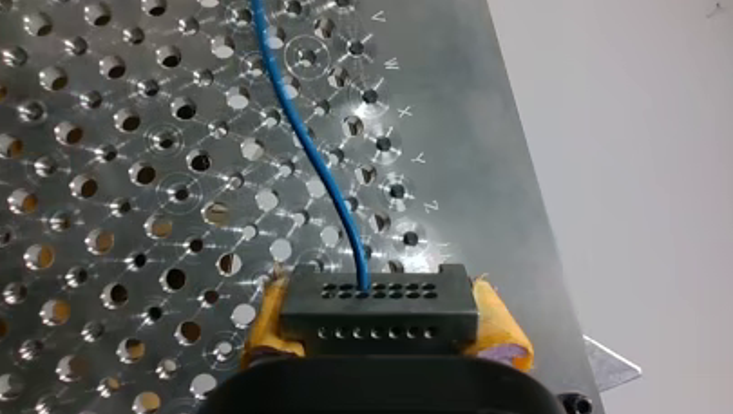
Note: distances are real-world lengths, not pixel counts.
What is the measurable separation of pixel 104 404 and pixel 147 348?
2.3cm

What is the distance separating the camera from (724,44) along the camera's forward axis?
280 millimetres

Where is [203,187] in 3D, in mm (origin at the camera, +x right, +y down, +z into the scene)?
(-60, -7, 202)

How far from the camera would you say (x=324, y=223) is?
0.211 m

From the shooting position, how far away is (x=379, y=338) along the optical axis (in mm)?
108

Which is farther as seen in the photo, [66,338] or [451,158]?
[451,158]

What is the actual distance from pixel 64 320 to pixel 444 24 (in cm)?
18.4

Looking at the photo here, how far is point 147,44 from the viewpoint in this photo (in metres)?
0.203

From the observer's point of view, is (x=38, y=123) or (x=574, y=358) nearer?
(x=38, y=123)

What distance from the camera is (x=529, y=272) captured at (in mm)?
227

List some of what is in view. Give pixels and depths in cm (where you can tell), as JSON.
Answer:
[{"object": "black connector", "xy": [379, 304], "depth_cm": 11.0}, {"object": "blue cable", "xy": [303, 129]}]

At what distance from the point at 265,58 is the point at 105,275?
0.098m

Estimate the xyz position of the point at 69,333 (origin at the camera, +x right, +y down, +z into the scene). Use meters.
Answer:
(-0.102, 0.044, 0.188)

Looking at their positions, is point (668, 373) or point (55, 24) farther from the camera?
point (668, 373)

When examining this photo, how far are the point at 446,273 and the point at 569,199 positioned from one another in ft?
0.514

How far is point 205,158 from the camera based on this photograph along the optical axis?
0.205 metres

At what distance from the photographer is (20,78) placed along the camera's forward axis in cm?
19.3

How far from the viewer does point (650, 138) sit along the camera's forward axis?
0.267 metres
